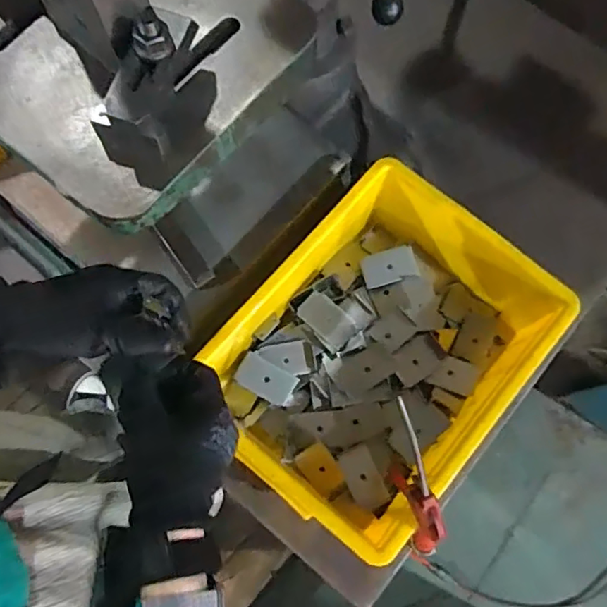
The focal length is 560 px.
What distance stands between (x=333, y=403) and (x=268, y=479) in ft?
0.419

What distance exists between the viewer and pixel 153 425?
36.1cm

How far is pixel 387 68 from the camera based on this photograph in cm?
78.8

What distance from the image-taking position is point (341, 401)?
61.5 cm

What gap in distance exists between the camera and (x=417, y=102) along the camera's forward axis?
79.5 cm

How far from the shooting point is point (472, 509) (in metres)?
1.360

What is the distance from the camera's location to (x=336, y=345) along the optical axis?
2.073 feet

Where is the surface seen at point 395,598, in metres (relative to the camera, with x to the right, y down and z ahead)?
(0.210, 0.671, 1.259)

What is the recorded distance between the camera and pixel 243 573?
119.0 cm

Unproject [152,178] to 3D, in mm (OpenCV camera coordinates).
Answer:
(-112, -93, 420)

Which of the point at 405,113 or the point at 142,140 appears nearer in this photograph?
the point at 142,140

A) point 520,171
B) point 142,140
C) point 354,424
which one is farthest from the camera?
point 520,171

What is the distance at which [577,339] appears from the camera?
1413mm

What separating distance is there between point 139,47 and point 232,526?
1070 millimetres

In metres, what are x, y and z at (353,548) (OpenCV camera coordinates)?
(0.045, 0.220, 0.497)

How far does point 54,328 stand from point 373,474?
0.373 meters

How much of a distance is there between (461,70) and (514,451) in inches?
38.03

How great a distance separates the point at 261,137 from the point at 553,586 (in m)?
1.205

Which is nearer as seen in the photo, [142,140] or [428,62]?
[142,140]

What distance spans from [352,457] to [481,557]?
88.2 centimetres

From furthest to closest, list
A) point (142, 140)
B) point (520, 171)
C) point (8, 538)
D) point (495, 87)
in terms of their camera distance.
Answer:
point (495, 87) → point (520, 171) → point (8, 538) → point (142, 140)

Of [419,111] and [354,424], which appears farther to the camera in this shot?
[419,111]

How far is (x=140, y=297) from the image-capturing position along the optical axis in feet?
1.309
